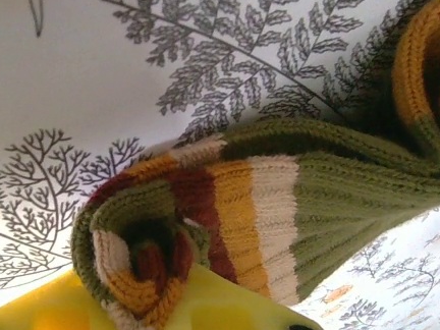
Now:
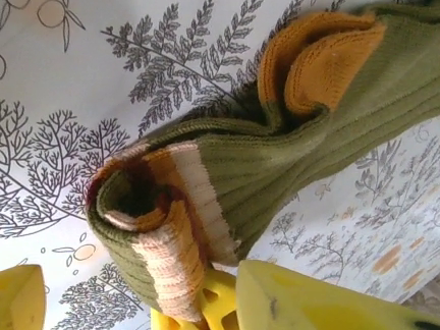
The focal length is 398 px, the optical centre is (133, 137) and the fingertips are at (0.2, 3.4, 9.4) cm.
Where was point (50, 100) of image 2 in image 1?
[22, 115]
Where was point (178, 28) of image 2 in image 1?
out of view
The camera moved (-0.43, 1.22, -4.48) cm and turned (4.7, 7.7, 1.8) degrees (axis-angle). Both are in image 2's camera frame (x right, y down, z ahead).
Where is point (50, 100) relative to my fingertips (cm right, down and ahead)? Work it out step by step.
Same point in image 1: (22, 115)
Lens distortion: small
With the camera's turn undone = (22, 115) rotated by (-4.7, -7.7, -1.8) degrees = (-38, 152)
Disparity in x = -38 − 50 = -88 px
Pixels from centre = -38 − 133 = -171 px
Depth = (focal length × move right − pixels from centre × move ahead) / disparity = (398 × (-0.43) − (-171) × (-4.48)) / (-88) = (-171.14 − 766.08) / (-88) = -937.22 / (-88) = 10.7 cm
Right of the camera = (x − centre x) × depth / focal length = (50 − 133) × 10.7 / 398 = -2.2 cm
Down from the camera = (y − centre y) × depth / focal length = (100 − 137) × 10.7 / 398 = -1.0 cm
Offset = (right, down, depth) − fingertips = (-2.2, -1.0, 10.7) − (0.2, 3.4, 9.4) = (-2.4, -4.4, 1.3) cm
Between the fingers? no
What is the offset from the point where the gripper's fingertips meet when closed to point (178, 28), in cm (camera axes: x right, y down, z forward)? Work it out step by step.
Same point in image 1: out of view, so can't triangulate
Estimated depth ≈ 11.2 cm
Right of the camera = (x − centre x) × depth / focal length = (178 − 133) × 11.2 / 398 = 1.3 cm
Down from the camera = (y − centre y) × depth / focal length = (28 − 137) × 11.2 / 398 = -3.1 cm
Offset = (right, down, depth) − fingertips = (1.3, -3.1, 11.2) − (0.2, 3.4, 9.4) = (1.1, -6.5, 1.8) cm
Between the fingers? no
